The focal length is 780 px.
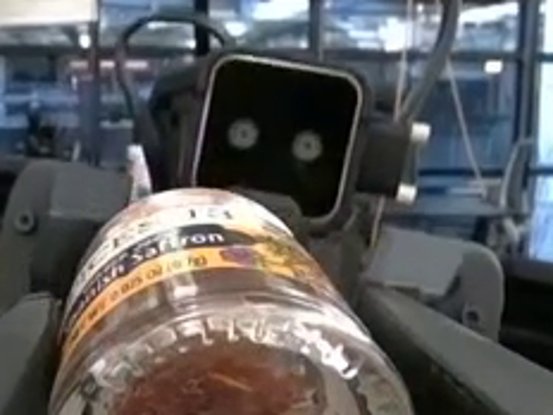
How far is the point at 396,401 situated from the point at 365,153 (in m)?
0.13

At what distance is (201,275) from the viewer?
0.09m

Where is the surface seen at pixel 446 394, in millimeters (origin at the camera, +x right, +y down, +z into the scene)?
(19, 21, 92)

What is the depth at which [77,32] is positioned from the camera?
15.297ft

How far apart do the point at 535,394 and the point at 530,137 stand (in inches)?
202.33

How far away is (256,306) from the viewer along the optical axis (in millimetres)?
82

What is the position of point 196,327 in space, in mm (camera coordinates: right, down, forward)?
(-8, 12, 78)

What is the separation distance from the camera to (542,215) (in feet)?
16.68

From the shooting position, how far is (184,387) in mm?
80

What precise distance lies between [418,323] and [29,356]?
49 mm

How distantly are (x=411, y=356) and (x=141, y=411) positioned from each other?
0.04 metres

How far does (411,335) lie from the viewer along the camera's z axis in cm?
10.0

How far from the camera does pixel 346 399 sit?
82 millimetres

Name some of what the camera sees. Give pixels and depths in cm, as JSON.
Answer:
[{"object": "spice jar", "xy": [215, 406], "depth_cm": 8.1}]

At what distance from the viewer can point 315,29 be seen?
15.568ft
